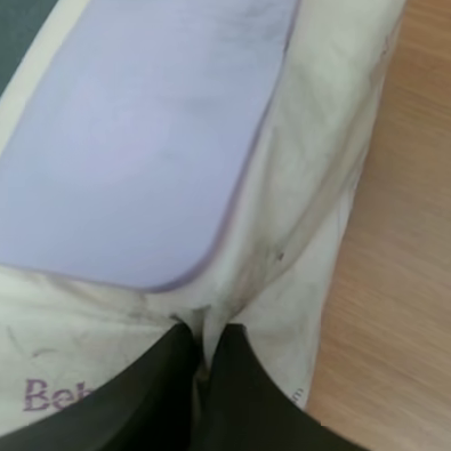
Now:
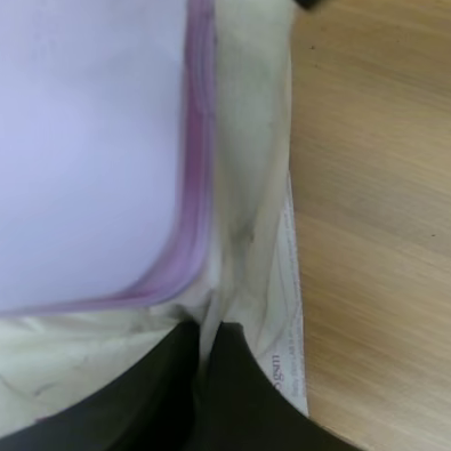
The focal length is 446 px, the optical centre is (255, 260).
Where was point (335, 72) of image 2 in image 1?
[392, 106]
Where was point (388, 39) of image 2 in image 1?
[446, 76]
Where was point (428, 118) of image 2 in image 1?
out of view
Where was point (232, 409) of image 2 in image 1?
on the gripper
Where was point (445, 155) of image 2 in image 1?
out of view
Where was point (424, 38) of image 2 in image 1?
out of view
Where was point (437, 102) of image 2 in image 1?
out of view
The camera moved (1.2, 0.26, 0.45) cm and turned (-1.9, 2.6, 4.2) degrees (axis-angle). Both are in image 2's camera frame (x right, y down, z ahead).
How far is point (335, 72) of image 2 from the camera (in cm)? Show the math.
In image 1: (392, 106)
Lens distortion: small
Corrected for the turn = (392, 106) rotated by (1.9, -2.6, -4.2) degrees = (360, 82)
Disparity in x = 360 - 335 = 25 px
Pixels from centre = 360 - 255 = 105 px
Depth = (focal length * move right - pixels from centre * move ahead) / disparity = (446 * 1.2 - 105 * 0.45) / 25 = (535.2 - 47.25) / 25 = 487.95 / 25 = 19.5 cm
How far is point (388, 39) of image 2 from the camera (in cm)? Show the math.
In image 1: (446, 76)
Lens distortion: small
Corrected for the turn = (446, 76) rotated by (1.9, -2.6, -4.2) degrees = (411, 49)
Disparity in x = 411 - 388 = 23 px
Pixels from centre = 411 - 255 = 156 px
Depth = (focal length * move right - pixels from centre * move ahead) / disparity = (446 * 1.2 - 156 * 0.45) / 23 = (535.2 - 70.2) / 23 = 465 / 23 = 20.2 cm
